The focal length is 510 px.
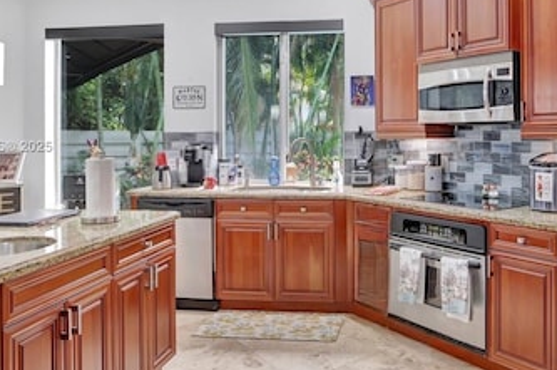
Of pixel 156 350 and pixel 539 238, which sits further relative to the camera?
pixel 156 350

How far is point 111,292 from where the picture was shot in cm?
239

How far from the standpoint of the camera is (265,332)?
11.9 ft

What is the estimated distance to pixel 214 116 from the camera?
472cm

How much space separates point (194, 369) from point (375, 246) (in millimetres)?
1348

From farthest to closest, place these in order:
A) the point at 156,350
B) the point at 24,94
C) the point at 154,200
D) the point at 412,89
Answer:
the point at 24,94, the point at 154,200, the point at 412,89, the point at 156,350

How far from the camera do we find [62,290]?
82.0 inches

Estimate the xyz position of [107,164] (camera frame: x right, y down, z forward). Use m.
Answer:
(-0.77, -0.10, 2.58)

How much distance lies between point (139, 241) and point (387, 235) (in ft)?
5.26

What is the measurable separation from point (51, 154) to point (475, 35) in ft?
13.3

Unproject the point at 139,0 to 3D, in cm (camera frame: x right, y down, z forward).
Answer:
(-122, -167, 484)

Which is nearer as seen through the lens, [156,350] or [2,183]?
[156,350]

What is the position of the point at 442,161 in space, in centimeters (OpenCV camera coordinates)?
(125, -18, 374)

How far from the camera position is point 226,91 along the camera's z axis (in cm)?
478

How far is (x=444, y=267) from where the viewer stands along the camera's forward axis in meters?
2.86

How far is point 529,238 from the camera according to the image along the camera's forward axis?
96.3 inches

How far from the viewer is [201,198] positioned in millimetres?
4100

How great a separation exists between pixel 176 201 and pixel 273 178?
801 millimetres

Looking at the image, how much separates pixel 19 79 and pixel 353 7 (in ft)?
10.3

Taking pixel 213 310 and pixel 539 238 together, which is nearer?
pixel 539 238

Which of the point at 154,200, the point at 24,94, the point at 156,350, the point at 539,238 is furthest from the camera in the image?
the point at 24,94

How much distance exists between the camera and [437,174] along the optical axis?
365cm

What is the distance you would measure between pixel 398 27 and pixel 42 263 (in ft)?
9.03
